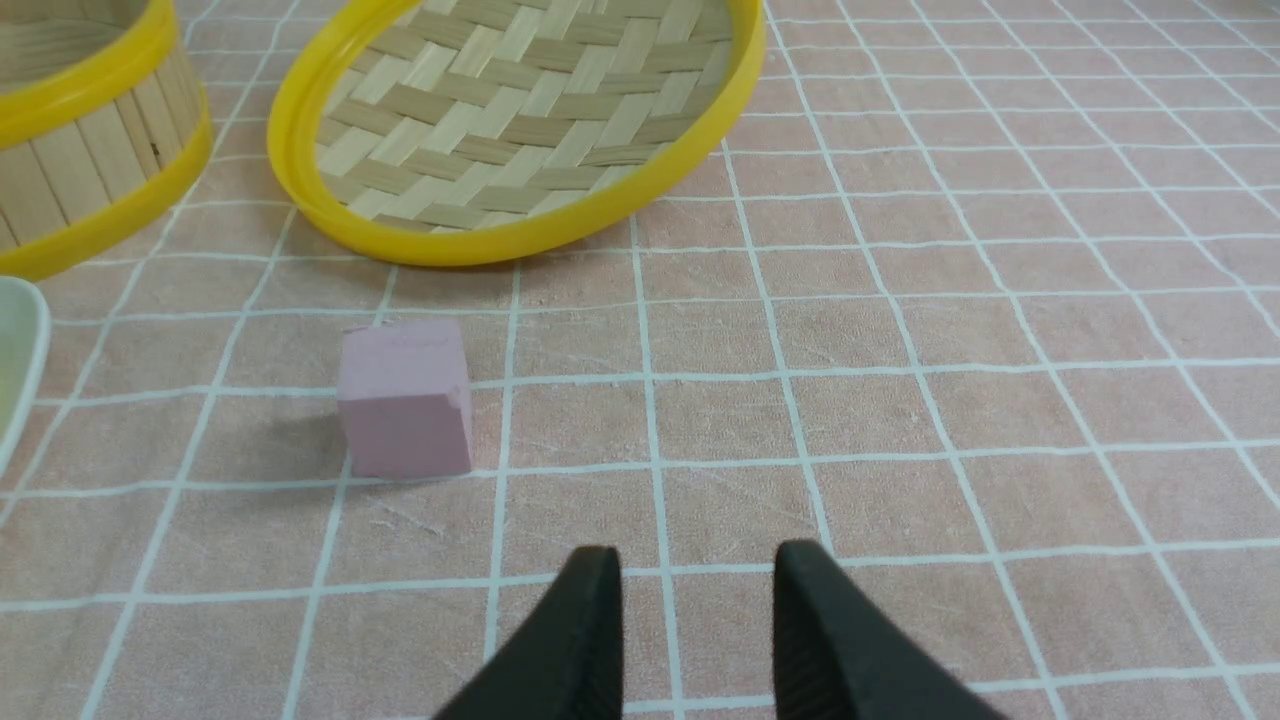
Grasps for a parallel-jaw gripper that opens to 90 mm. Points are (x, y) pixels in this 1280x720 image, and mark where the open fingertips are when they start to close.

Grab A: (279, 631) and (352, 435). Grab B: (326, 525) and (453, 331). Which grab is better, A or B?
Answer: B

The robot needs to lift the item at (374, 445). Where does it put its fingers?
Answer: [[321, 426], [506, 412]]

